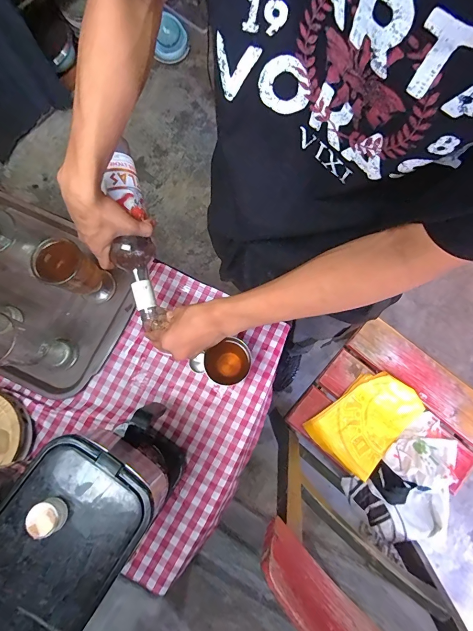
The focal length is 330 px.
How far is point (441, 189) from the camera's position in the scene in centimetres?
25.5

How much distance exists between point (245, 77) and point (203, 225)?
115.7 centimetres

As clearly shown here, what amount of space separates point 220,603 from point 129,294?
56.9 cm

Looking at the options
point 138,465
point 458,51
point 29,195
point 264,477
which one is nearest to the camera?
point 458,51

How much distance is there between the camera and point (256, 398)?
23.11 inches

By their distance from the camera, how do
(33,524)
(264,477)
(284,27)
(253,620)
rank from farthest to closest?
(264,477)
(253,620)
(33,524)
(284,27)

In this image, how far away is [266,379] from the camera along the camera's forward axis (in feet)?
1.960

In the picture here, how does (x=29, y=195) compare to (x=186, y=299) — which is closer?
(x=186, y=299)

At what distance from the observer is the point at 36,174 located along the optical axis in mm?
1418

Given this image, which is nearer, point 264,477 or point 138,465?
point 138,465

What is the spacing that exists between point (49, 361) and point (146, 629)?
1.403ft

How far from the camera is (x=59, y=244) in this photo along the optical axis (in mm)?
511

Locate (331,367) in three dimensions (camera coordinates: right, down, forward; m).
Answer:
(0.244, 0.133, 0.855)

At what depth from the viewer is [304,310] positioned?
364mm

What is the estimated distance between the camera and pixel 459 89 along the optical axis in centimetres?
18.2

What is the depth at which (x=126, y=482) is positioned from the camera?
0.333 meters

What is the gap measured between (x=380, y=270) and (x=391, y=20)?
185 mm

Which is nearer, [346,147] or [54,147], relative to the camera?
[346,147]

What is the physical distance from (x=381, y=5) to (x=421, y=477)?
85.9cm

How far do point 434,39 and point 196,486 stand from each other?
59.9 cm

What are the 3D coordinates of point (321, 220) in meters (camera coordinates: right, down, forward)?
(0.089, -0.100, 0.350)

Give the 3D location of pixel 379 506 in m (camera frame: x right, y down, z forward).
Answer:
(0.319, 0.425, 0.740)

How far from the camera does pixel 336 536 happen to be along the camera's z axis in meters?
1.144
